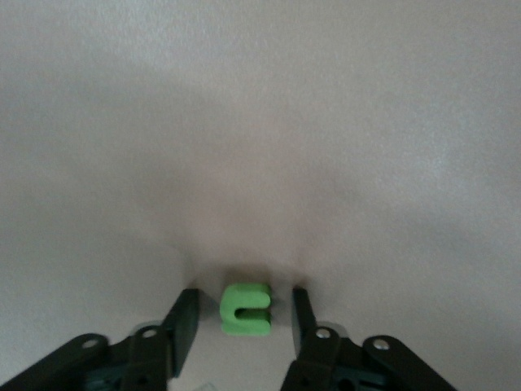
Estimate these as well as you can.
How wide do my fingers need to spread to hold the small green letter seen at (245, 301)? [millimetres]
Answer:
23 mm
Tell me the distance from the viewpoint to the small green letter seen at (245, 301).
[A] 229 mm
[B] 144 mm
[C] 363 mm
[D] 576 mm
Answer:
[B]
